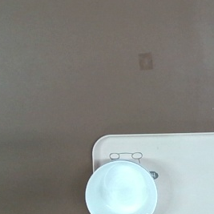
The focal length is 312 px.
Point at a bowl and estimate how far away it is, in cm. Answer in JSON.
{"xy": [122, 196], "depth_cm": 55.7}
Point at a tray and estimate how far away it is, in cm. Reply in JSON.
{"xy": [206, 187], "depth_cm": 57.1}
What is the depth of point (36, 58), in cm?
55.4
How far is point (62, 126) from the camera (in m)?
0.563
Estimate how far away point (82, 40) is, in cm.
55.2
